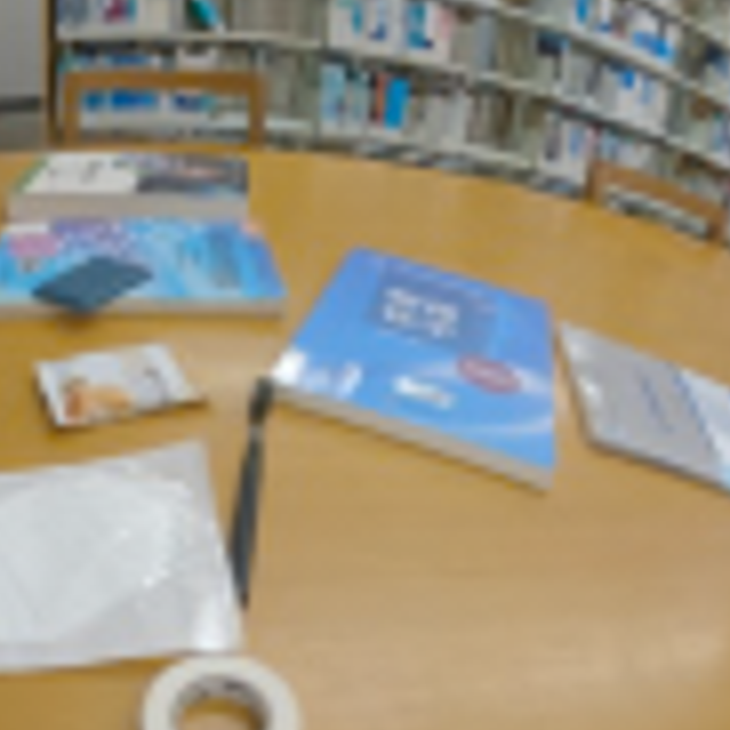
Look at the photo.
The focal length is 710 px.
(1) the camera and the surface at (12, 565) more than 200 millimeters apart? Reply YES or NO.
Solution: YES.
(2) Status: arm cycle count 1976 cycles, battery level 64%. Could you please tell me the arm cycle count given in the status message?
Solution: The arm cycle count is 1976 cycles.
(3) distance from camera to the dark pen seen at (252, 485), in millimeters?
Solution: 386 millimeters.
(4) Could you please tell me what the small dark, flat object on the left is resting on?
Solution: A light blue book
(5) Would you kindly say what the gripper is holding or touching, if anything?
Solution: No gripper is visible in the photo, and nothing can be seen being held.
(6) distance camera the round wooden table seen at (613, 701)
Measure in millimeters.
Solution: 322 millimeters.
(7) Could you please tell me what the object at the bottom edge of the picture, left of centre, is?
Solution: It is a roll of whitish tape.
